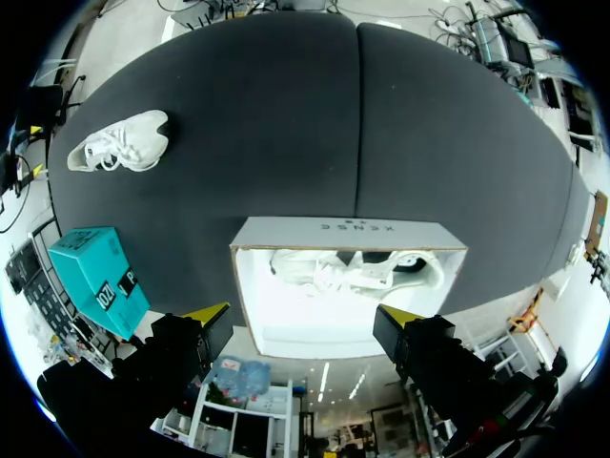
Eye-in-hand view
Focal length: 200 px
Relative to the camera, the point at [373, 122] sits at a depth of 27.3 centimeters.
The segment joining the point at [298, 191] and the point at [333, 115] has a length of 13.6 centimeters.
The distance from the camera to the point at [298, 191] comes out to 32.6 centimeters.
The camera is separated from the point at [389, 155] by 29.5 centimeters.
